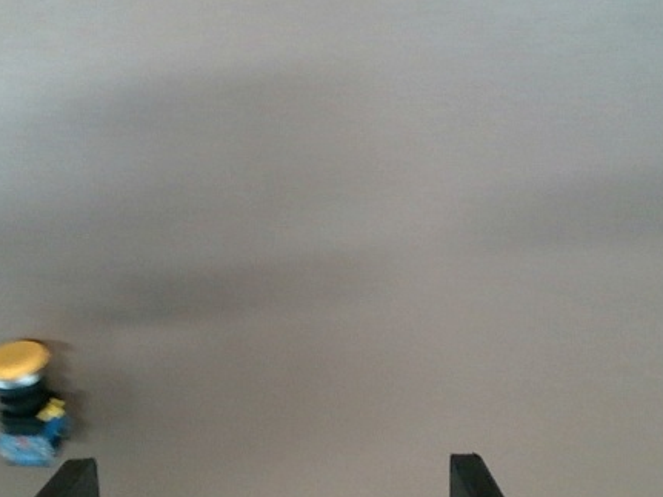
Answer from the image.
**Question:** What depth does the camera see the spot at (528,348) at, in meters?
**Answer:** Looks like 0.358 meters.

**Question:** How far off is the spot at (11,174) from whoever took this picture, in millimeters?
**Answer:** Close to 337 millimeters.

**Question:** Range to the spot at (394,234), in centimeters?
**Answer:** Looks like 33.9 centimeters.

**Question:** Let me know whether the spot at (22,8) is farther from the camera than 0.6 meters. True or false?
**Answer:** False

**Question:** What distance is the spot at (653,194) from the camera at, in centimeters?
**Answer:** About 32.3 centimeters.

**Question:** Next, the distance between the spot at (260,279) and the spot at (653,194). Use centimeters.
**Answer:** The distance is about 22.2 centimeters.

